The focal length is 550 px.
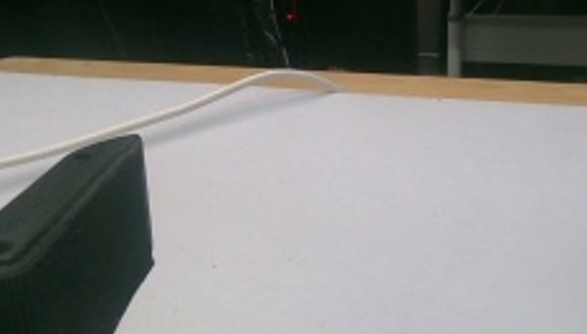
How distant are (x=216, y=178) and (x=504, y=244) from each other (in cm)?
17.9

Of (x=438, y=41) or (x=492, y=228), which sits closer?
(x=492, y=228)

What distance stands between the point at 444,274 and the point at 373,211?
6.2 centimetres

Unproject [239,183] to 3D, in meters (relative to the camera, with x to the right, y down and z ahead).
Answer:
(-0.034, 0.010, 0.349)

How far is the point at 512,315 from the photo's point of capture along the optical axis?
230 mm

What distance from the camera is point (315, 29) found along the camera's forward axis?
2.09m

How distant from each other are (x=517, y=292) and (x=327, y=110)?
233 mm

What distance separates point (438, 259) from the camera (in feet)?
0.87

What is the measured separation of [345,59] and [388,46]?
191 mm

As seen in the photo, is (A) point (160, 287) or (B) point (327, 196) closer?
(A) point (160, 287)

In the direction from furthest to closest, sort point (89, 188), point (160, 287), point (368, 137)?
point (368, 137) > point (160, 287) > point (89, 188)

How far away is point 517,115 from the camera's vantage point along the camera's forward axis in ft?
1.30

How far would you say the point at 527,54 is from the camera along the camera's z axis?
1680 mm

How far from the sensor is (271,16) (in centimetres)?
194.9

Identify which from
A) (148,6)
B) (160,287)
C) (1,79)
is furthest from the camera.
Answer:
(148,6)

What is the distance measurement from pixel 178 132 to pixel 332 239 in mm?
187

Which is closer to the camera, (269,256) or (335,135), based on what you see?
(269,256)

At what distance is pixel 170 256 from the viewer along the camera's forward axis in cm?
28.8

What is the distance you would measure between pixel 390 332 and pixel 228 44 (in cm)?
158.8

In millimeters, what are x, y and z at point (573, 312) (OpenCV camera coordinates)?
(116, 60, 228)

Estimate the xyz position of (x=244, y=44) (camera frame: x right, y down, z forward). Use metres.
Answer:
(-0.160, -0.405, 1.790)

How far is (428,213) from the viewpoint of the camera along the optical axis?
29.9cm

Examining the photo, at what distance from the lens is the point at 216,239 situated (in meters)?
0.30
